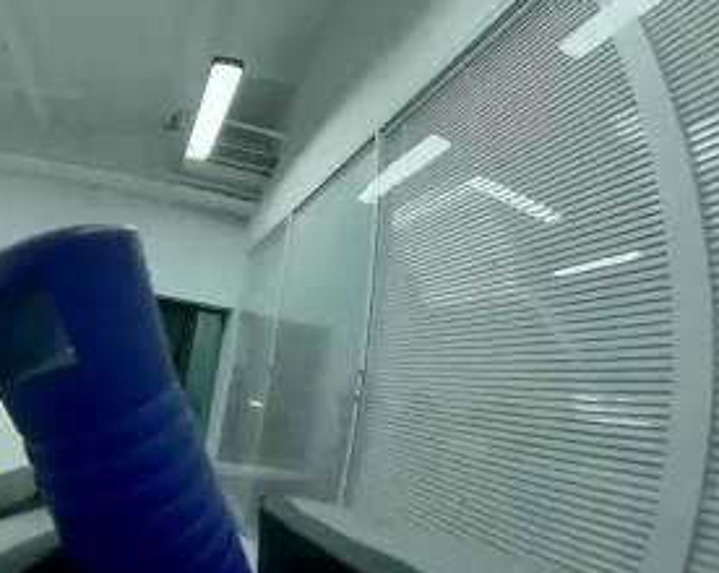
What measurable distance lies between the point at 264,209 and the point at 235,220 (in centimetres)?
65.7

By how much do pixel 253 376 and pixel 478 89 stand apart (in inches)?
107.54

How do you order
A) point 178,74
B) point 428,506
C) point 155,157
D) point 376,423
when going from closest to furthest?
point 428,506, point 376,423, point 178,74, point 155,157

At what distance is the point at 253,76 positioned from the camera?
11.279ft

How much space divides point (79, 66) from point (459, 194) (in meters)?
3.556

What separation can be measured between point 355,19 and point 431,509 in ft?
9.668

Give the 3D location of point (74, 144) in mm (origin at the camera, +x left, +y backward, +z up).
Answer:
(3051, -3458, 1709)

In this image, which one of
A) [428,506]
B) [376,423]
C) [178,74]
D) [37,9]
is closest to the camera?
[428,506]

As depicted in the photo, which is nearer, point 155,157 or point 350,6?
point 350,6

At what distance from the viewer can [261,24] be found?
288.3 cm

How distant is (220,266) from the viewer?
173.09 inches

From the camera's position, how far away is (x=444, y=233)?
1.621m

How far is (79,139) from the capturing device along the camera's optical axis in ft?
11.465

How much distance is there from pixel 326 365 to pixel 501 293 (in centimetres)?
118.5

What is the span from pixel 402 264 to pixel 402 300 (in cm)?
16.8

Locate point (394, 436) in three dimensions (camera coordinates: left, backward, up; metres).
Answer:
(-0.163, -1.585, -0.587)

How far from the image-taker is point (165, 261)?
13.273 ft

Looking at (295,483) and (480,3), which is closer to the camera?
(480,3)

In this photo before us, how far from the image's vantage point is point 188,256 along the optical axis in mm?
4204

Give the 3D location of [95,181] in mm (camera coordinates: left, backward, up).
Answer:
(2812, -3569, 1248)

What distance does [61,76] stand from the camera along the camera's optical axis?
9.152ft

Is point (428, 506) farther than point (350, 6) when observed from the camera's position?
No

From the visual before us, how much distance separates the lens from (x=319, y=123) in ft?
9.991
